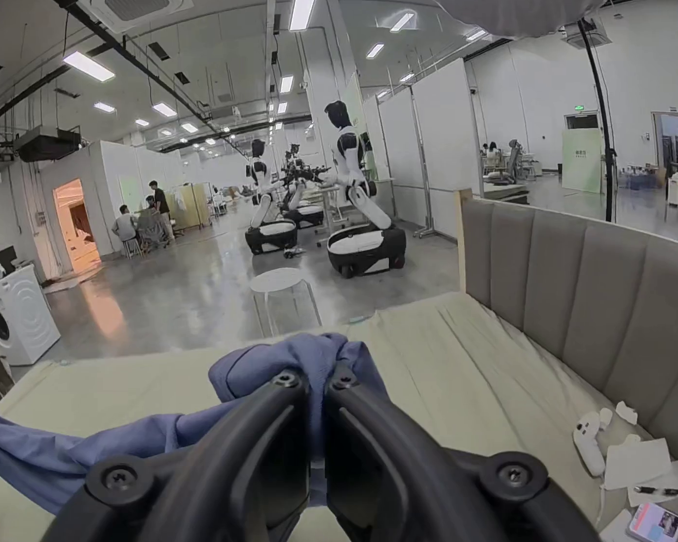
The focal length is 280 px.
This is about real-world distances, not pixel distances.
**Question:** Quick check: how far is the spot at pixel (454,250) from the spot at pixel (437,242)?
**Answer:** They're about 0.3 m apart.

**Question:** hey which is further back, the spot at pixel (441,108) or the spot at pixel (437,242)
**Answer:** The spot at pixel (437,242), by depth.

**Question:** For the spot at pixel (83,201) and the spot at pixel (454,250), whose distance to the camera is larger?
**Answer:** Farther: the spot at pixel (83,201)

